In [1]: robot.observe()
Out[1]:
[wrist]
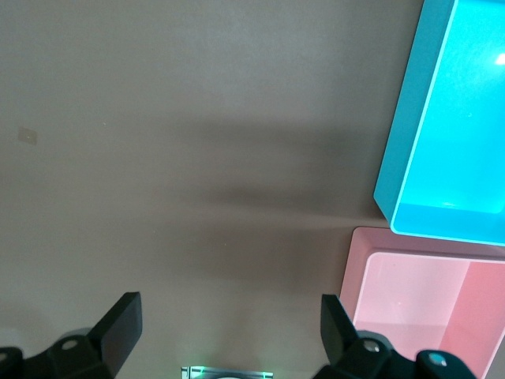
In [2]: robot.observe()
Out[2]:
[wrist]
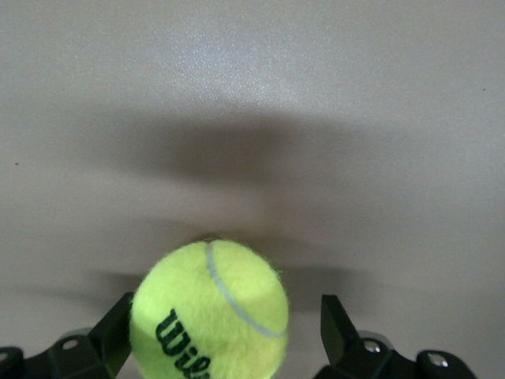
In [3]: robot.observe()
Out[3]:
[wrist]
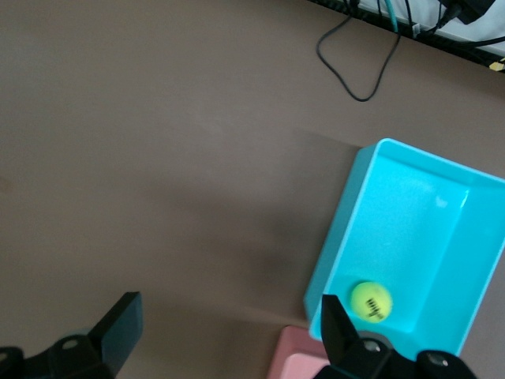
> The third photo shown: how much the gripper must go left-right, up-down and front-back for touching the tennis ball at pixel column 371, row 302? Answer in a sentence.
Relative to the gripper's fingertips, the tennis ball at pixel column 371, row 302 is positioned 21.3 centimeters right, 17.0 centimeters down and 33.5 centimeters forward.
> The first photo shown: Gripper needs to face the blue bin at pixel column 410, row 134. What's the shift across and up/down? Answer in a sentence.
Pointing the fingers straight at the blue bin at pixel column 410, row 134 calls for a shift of 21.4 centimeters right and 10.5 centimeters up.
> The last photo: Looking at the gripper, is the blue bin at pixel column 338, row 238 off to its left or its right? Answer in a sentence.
Relative to the end effector, the blue bin at pixel column 338, row 238 falls on the right.
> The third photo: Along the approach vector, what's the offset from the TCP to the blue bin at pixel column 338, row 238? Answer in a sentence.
The forward offset of the blue bin at pixel column 338, row 238 from the gripper's fingertips along the tool axis is 30.8 centimeters.
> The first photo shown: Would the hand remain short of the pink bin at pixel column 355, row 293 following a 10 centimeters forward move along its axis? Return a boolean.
True
